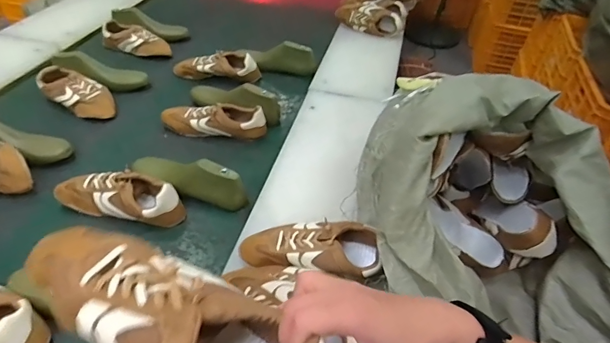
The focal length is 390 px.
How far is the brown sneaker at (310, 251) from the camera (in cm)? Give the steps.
Edge pixels: (239, 247), (382, 267)
Real size across the view ≈ 25.7 cm
Size in pixels = √((382 - 239)² + (267 - 247)²) = 144 px
Depth = focal length · real size / size in pixels = 390 · 25.7 / 144 = 69.6 cm
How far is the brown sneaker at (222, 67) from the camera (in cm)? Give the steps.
Edge pixels: (173, 66), (260, 70)
Real size across the view ≈ 27.2 cm
Size in pixels = √((260 - 173)² + (70 - 66)²) = 87 px
Depth = focal length · real size / size in pixels = 390 · 27.2 / 87 = 121.9 cm
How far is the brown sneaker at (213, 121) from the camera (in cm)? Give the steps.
Edge pixels: (160, 117), (266, 122)
Real size across the view ≈ 27.9 cm
Size in pixels = √((266 - 160)² + (122 - 117)²) = 106 px
Depth = focal length · real size / size in pixels = 390 · 27.9 / 106 = 102.7 cm
